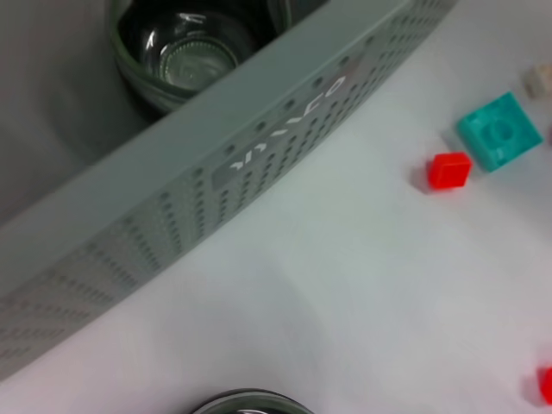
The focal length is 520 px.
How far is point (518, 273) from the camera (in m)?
0.266
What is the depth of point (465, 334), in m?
0.255
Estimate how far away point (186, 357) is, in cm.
23.5
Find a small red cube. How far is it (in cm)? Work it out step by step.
Location: (449, 170)
Edge pixels: (429, 171), (469, 171)
Size in pixels = 469 - 429 = 40 px
Actual size ~ 1.9 cm
Depth = focal length * actual size / size in pixels = 520 * 1.9 / 40 = 24.7 cm
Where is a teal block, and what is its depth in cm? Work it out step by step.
Location: (497, 133)
Edge pixels: (483, 107), (514, 158)
Size in pixels = sqrt((514 - 483)**2 + (158 - 107)**2) = 60 px
Actual size ~ 3.0 cm
Depth = focal length * actual size / size in pixels = 520 * 3.0 / 60 = 26.0 cm
